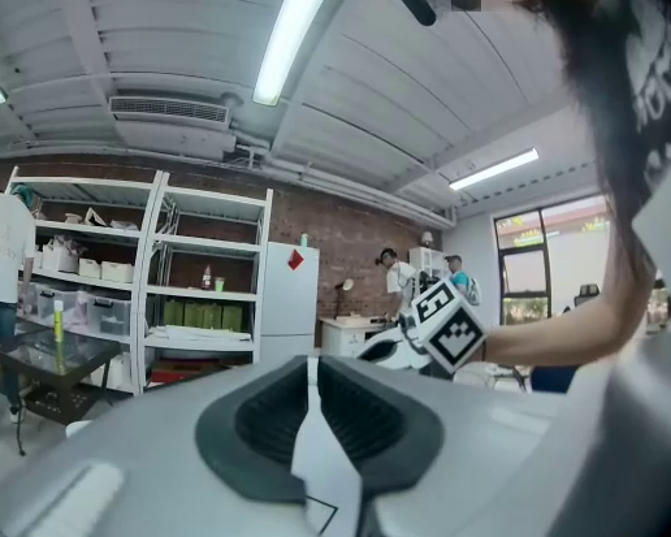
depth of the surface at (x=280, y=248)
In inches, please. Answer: about 70.1 inches
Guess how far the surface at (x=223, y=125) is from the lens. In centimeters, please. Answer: about 149.5 centimeters
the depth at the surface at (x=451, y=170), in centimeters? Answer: about 270.6 centimeters
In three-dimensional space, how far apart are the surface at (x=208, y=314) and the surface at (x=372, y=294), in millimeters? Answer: about 2411 millimeters
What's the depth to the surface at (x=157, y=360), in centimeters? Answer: about 141.0 centimeters
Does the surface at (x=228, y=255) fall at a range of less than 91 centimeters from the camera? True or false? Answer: false
